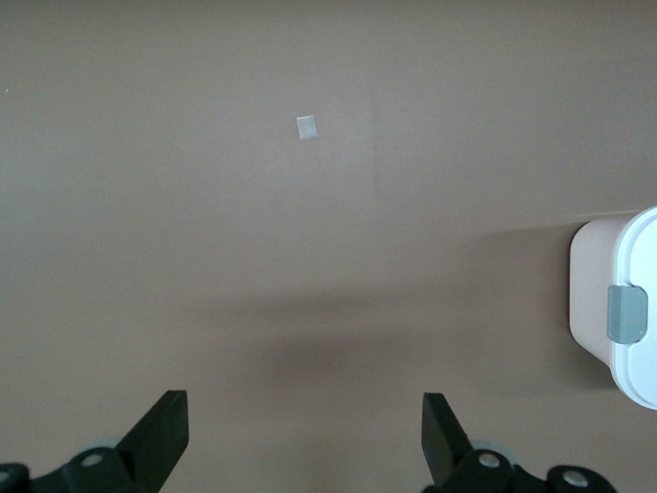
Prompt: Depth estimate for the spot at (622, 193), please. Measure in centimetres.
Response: 55.8 cm.

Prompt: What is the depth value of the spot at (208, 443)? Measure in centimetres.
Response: I'd say 61.6 cm.

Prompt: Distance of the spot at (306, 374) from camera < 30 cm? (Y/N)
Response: N

